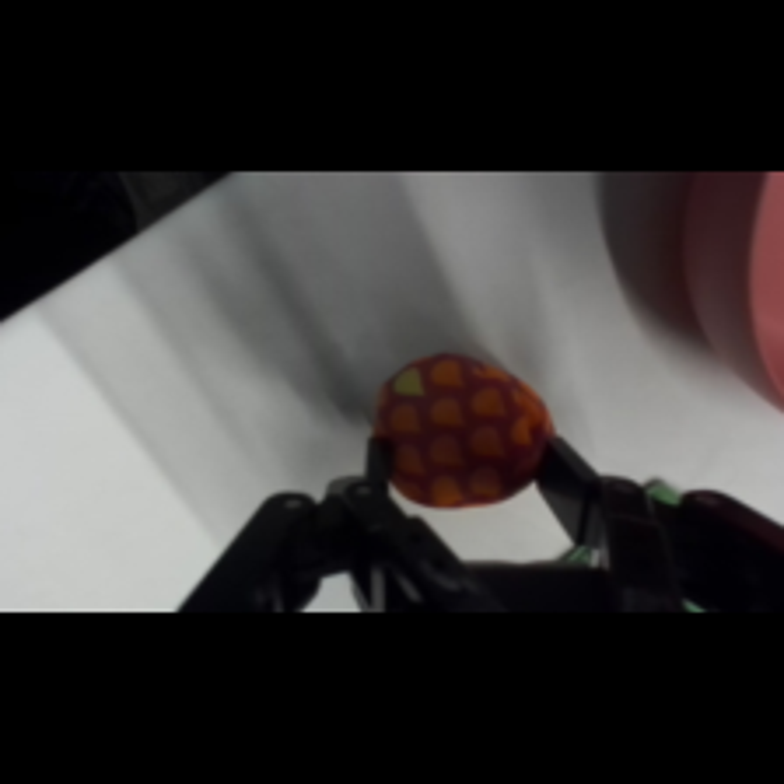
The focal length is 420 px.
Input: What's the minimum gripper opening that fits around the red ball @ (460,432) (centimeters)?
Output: Probably around 6.1 cm.
